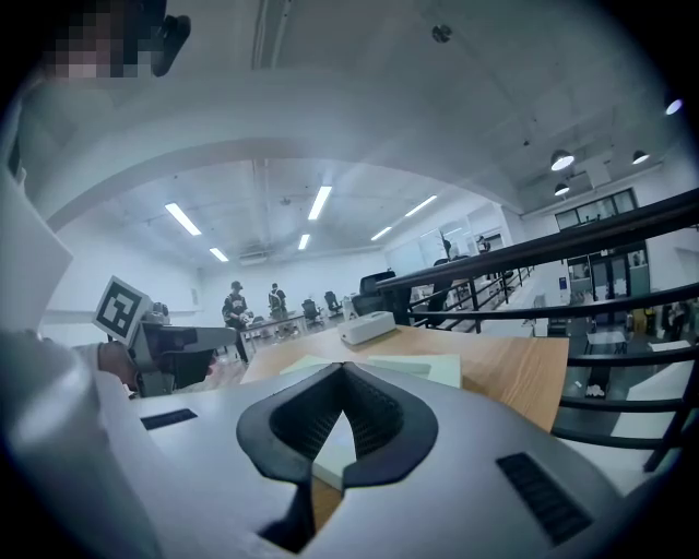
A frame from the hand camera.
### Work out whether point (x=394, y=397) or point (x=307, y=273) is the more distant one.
point (x=307, y=273)

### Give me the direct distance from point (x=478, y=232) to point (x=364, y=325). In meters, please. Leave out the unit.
5.323

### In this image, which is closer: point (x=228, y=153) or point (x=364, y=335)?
point (x=364, y=335)

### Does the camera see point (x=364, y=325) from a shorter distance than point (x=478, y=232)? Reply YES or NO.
YES

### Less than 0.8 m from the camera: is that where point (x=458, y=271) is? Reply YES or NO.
YES

